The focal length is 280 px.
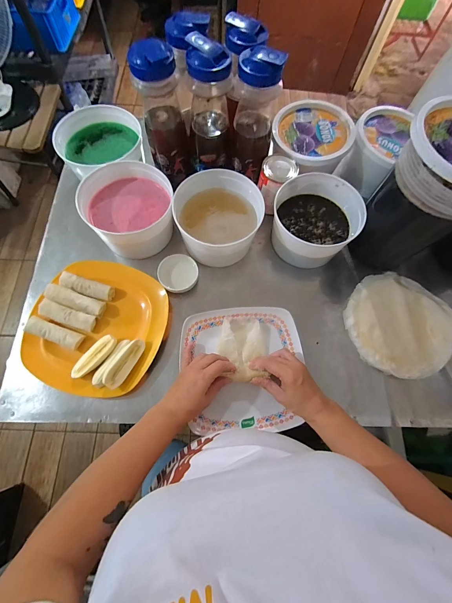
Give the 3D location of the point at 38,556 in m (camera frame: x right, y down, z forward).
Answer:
(-0.167, 0.227, 0.245)

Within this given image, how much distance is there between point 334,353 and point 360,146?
1.419 ft

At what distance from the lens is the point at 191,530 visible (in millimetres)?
195

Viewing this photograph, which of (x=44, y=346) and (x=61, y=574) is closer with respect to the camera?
(x=61, y=574)

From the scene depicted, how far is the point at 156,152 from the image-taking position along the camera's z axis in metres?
0.566

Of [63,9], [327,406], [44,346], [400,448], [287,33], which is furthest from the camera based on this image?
[287,33]

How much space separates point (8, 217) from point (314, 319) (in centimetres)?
184.7

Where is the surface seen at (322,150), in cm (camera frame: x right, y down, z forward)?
(20.4, -31.8, 58.0)

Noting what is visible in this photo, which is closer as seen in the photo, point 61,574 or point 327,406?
point 61,574

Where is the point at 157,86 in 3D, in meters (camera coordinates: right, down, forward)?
(-0.114, -0.356, 0.456)

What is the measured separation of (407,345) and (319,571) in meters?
0.473

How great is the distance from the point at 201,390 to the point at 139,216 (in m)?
0.356

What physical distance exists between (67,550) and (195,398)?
0.215 m

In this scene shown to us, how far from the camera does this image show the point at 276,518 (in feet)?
0.665

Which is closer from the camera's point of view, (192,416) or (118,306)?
(192,416)

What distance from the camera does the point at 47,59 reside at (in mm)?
1318

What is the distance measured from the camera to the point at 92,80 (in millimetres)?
2046

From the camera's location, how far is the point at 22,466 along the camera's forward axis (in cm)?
117.4

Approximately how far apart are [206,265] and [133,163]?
24.6 centimetres

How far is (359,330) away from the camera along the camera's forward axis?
536mm

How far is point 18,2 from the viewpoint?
1.158 meters

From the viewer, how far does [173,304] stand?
56.1cm

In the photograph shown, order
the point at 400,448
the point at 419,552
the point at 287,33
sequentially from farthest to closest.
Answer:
the point at 287,33, the point at 400,448, the point at 419,552
